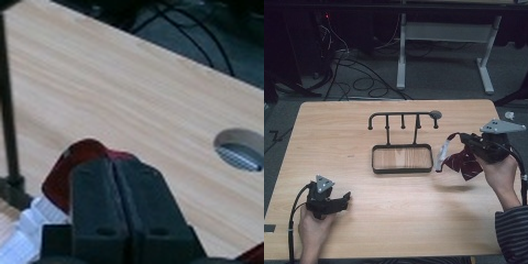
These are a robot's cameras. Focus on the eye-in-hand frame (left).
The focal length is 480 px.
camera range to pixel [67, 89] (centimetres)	42
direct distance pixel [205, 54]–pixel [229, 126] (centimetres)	138
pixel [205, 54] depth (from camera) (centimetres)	176
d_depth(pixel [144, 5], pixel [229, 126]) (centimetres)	150
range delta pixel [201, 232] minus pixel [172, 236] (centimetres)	25
